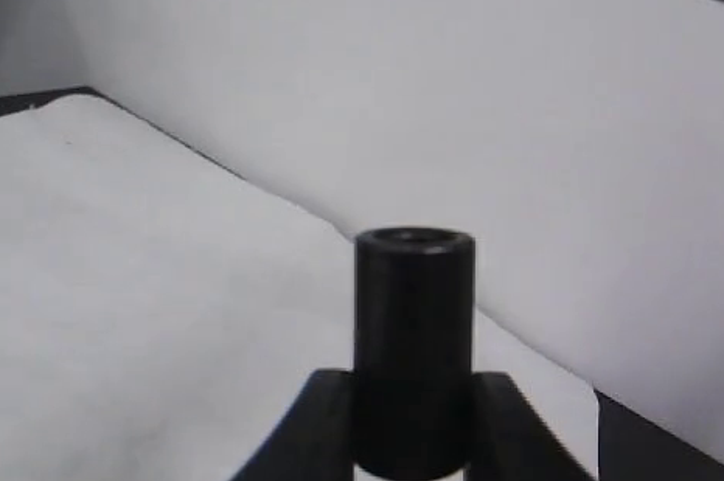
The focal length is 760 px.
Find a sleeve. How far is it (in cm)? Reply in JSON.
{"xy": [415, 323], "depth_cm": 10.6}
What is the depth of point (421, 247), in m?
0.106
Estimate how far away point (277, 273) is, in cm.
65.8
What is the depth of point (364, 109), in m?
0.731
